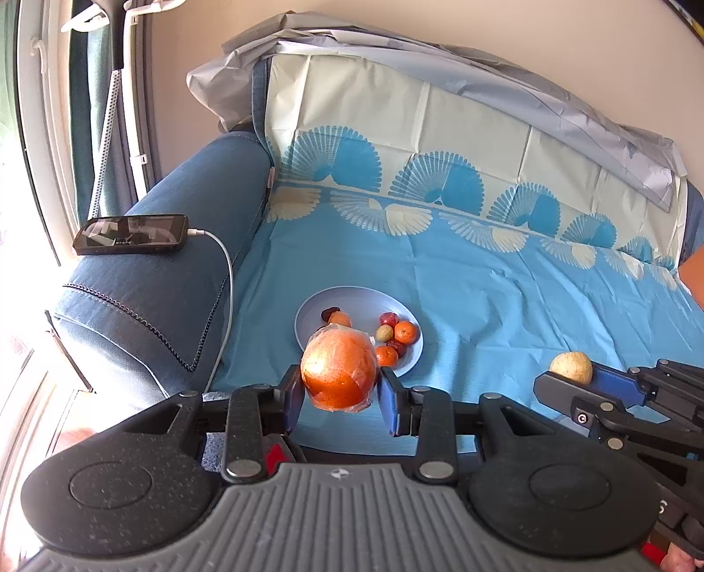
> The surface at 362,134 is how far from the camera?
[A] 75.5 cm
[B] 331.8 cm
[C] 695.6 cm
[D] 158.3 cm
A
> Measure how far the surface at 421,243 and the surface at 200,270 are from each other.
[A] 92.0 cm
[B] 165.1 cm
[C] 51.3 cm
C
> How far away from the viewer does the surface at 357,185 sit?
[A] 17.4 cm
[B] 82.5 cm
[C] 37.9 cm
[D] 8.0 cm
B
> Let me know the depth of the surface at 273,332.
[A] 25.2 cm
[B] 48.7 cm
B
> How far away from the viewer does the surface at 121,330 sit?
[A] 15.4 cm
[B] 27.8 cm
B
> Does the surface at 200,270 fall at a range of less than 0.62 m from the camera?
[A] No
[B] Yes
B
